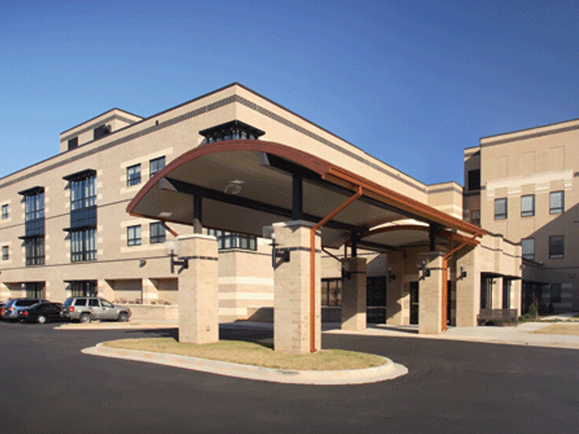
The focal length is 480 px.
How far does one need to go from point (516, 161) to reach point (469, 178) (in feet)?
23.8

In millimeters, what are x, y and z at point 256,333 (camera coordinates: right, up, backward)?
(-1540, -5448, -22615)

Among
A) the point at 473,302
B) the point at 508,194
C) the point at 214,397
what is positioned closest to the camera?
the point at 214,397

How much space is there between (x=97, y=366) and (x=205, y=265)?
15.8ft

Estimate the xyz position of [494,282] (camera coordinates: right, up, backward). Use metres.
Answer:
(13.09, -4.17, -30.28)

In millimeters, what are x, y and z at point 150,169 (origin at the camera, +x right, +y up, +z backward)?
(-10412, 3553, -36808)

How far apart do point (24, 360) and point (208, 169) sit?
797cm

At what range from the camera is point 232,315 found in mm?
31544

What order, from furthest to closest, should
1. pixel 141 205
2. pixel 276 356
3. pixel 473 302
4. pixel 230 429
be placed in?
pixel 473 302 → pixel 141 205 → pixel 276 356 → pixel 230 429

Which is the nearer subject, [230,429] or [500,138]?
[230,429]

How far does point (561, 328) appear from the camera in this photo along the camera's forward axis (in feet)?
79.5

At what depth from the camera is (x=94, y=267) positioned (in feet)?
137

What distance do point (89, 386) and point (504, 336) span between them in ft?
54.6

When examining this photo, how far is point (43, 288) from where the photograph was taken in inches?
1896

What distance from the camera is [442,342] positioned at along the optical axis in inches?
743

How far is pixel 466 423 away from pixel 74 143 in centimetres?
5292

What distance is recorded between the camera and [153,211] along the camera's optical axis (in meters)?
19.5

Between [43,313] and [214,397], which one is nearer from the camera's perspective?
[214,397]

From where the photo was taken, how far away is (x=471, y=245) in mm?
24581

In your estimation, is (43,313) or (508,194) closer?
(43,313)

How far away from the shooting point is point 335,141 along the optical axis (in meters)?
39.3

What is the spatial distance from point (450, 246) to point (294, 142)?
47.9 feet

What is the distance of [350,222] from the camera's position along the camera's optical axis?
22711 millimetres
